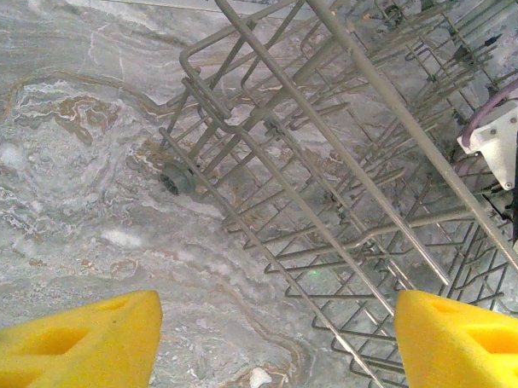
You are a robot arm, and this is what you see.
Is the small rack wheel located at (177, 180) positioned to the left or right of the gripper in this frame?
left

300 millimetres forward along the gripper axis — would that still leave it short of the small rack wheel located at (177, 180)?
no

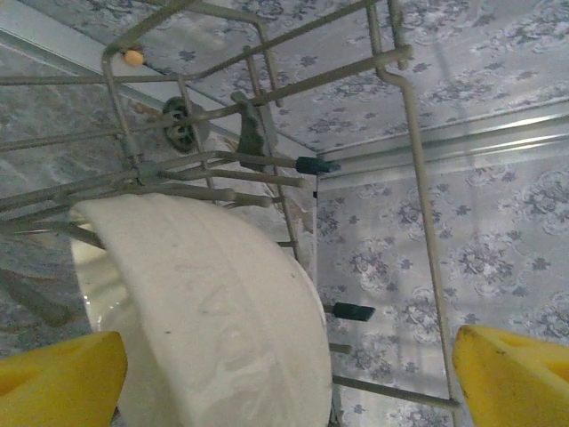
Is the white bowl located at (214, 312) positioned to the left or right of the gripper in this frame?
left

